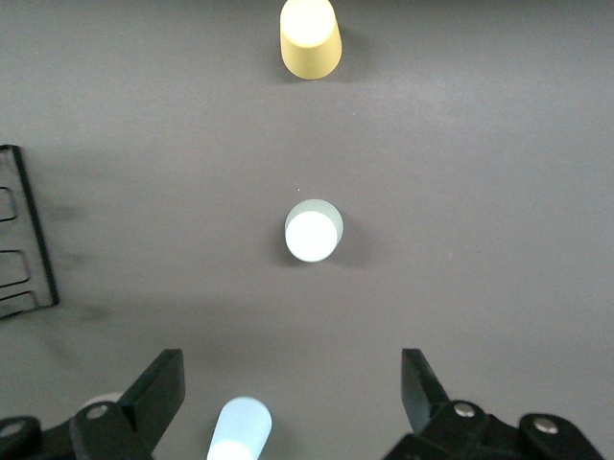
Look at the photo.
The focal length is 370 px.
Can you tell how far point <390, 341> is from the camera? ~50.6 cm
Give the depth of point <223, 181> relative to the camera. ~49.0 cm
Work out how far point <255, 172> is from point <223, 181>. ~4.5 cm
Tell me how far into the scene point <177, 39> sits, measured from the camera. ~47.1 cm
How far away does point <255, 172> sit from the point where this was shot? ~48.7 cm
